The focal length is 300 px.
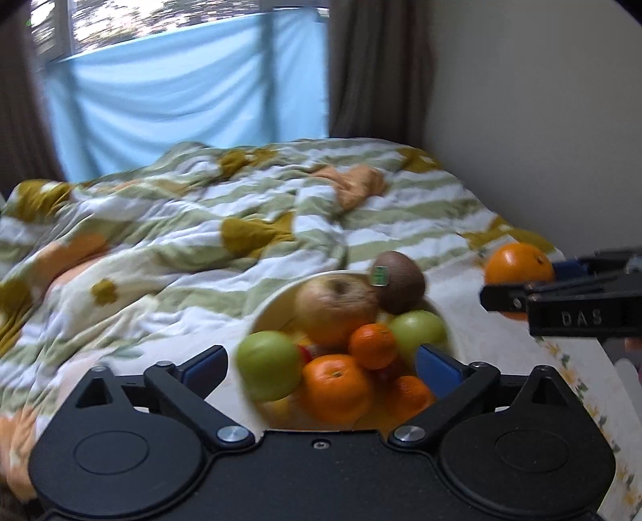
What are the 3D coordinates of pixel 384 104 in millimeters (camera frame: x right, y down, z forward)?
(281, -785, 1155)

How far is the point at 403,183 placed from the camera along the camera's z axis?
85.1 centimetres

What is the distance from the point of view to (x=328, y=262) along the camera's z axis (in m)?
0.549

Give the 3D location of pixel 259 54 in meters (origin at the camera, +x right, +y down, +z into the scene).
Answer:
(-0.264, -0.966, 0.995)

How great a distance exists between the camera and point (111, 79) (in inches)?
32.10

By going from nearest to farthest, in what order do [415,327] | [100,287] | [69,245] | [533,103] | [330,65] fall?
[415,327]
[100,287]
[69,245]
[533,103]
[330,65]

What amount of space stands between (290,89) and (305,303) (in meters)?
1.280

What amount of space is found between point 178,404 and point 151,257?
23.88 inches

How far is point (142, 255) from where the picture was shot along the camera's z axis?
0.568 meters

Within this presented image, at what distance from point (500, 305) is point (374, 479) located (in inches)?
5.95

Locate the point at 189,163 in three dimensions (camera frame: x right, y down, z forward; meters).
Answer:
(-0.454, -0.403, 0.906)

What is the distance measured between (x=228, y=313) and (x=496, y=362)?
43.3 centimetres

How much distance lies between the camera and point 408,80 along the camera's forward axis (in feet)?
3.491

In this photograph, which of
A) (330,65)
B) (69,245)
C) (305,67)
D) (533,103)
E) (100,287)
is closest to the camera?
(100,287)

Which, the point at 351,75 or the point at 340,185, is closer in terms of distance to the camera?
the point at 340,185

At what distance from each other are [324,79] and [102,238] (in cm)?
107.6

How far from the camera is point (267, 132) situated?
1.261 m

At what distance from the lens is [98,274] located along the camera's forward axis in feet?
1.727

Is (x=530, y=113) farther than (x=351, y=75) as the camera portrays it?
No

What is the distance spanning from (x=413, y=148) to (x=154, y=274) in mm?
1008

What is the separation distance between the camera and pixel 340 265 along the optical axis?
599mm

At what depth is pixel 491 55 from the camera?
66.0 cm

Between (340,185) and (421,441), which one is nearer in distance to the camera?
(421,441)
